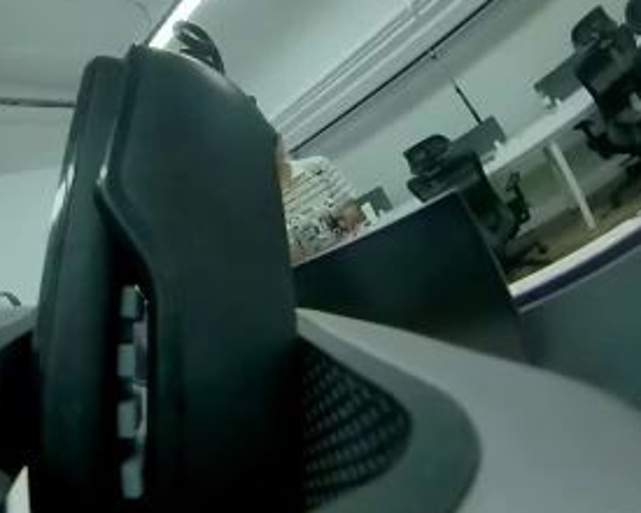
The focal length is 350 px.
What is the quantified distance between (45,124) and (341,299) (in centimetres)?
356.2

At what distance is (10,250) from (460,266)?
9.210 ft

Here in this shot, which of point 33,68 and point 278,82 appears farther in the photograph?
point 278,82

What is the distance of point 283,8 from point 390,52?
46.51 inches

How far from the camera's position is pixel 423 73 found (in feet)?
10.83

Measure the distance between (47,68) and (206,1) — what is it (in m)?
1.78

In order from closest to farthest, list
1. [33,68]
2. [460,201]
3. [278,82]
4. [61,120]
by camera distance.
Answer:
[460,201], [33,68], [61,120], [278,82]

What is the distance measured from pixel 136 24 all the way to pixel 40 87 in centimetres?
125.5

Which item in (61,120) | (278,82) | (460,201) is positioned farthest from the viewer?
(278,82)

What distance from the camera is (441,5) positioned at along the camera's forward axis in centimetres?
268.6

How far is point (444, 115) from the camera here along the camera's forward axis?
340.6 cm

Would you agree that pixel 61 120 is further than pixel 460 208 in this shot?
Yes

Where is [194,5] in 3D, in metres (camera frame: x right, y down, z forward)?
(-0.780, -1.796, 2.021)

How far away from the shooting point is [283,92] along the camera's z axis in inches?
138.39

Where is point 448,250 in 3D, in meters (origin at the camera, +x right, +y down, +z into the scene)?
(0.135, -0.002, 0.405)

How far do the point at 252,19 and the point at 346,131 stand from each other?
62.67 inches

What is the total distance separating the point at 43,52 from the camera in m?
1.97

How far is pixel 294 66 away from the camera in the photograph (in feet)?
10.99

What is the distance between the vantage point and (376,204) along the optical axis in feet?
11.29

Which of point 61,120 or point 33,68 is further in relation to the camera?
point 61,120

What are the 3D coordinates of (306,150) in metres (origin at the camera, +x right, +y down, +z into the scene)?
(-0.116, -1.191, 4.060)

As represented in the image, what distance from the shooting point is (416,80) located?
3356 millimetres

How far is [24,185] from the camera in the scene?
2.19 meters
